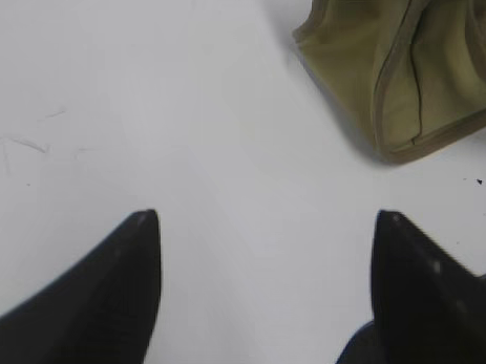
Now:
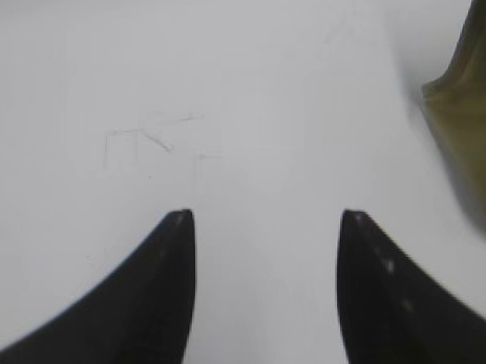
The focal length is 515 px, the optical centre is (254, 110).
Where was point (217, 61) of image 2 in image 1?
[79, 44]
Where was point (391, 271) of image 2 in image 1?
on the gripper
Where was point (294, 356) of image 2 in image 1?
[217, 324]
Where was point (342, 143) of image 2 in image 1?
[226, 103]
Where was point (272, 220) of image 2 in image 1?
[171, 197]
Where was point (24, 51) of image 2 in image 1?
out of view
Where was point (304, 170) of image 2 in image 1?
[194, 139]
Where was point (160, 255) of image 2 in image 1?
on the gripper
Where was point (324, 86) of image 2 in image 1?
[198, 49]
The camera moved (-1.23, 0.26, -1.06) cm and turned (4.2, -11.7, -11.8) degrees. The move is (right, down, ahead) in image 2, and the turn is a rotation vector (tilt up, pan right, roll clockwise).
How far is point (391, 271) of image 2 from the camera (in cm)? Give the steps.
Same point in image 1: it moves with the camera, so can't triangulate
Depth ≈ 9.0 cm
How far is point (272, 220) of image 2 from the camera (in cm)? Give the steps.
Same point in image 1: (171, 197)
Lens distortion: small
Corrected for the turn = (171, 197) rotated by (-4.2, 11.7, 11.8) degrees = (256, 226)
Disparity in x = 256 - 272 = -16 px
Pixels from centre = 256 - 254 = 2 px
Depth = (focal length * move right - pixels from centre * move ahead) / disparity = (515 * (-1.23) - 2 * (-1.06)) / (-16) = (-633.45 - (-2.12)) / (-16) = -631.33 / (-16) = 39.5 cm
